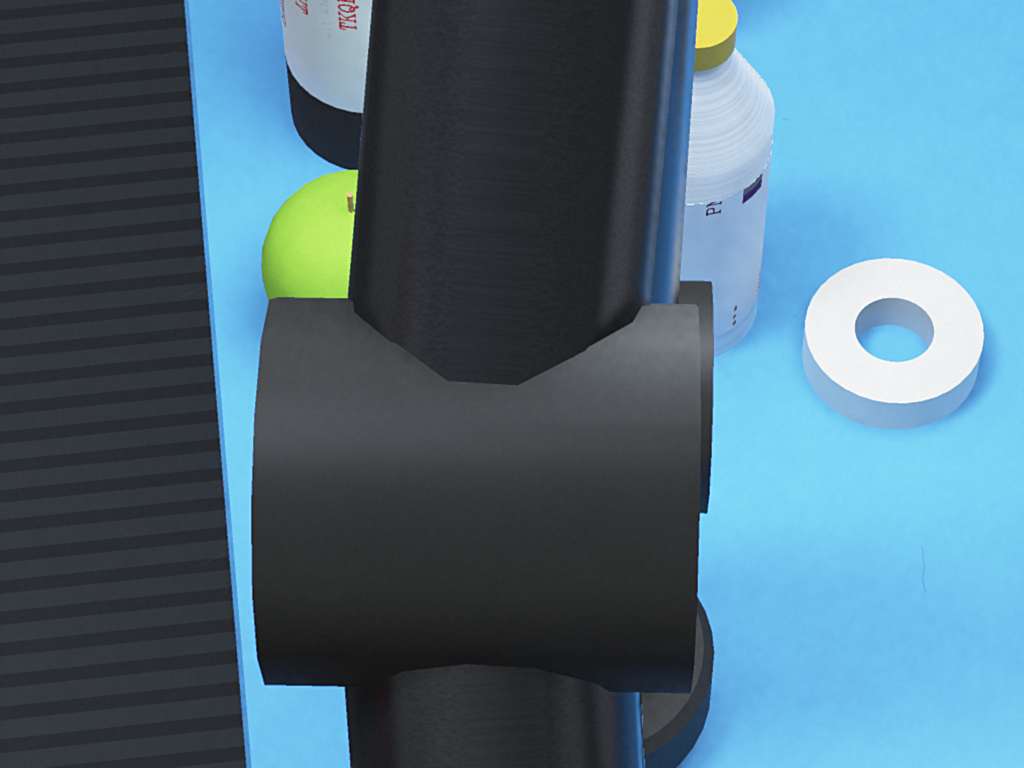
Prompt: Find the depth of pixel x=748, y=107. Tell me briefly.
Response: From where the picture was taken, pixel x=748, y=107 is about 1.22 m away.

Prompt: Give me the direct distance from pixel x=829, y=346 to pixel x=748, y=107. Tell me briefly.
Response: Straight-line distance, pixel x=829, y=346 to pixel x=748, y=107: 0.13 m.

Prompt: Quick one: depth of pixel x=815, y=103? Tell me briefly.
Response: The camera sees pixel x=815, y=103 at a depth of 1.40 m.

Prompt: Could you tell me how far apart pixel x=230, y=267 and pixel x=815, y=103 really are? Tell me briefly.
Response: Pixel x=230, y=267 and pixel x=815, y=103 are 0.26 m apart.

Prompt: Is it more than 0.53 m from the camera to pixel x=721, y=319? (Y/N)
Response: Y

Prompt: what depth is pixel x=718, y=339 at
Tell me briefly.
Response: The distance between the lens and pixel x=718, y=339 is 1.31 m.

